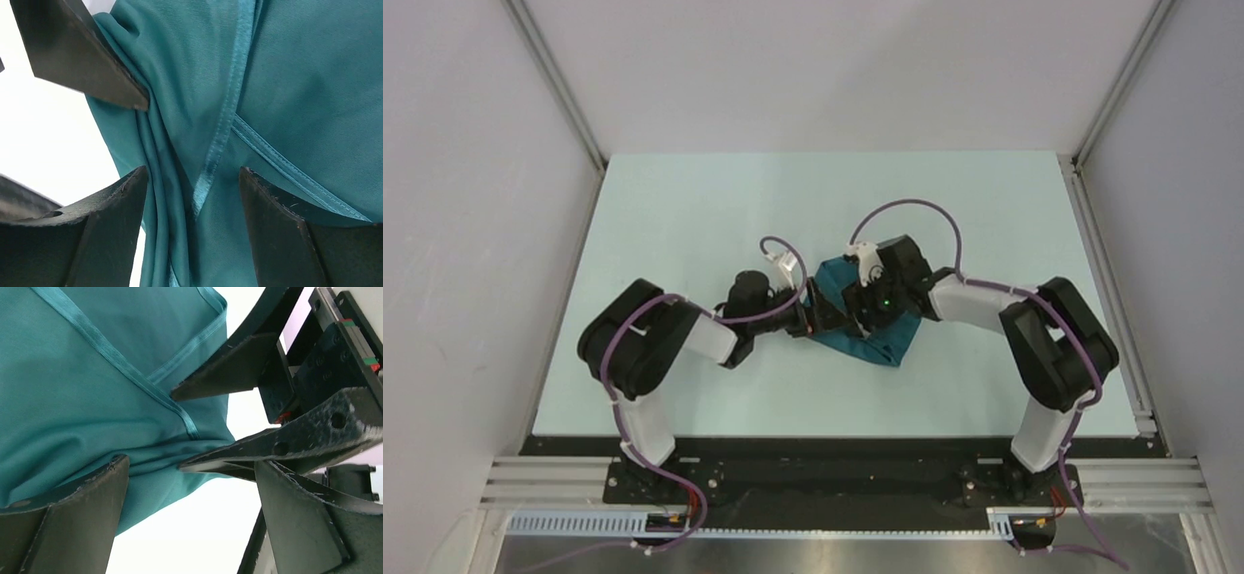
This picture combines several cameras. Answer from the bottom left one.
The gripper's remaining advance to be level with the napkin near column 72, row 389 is 23 mm.
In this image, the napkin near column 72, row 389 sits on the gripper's left.
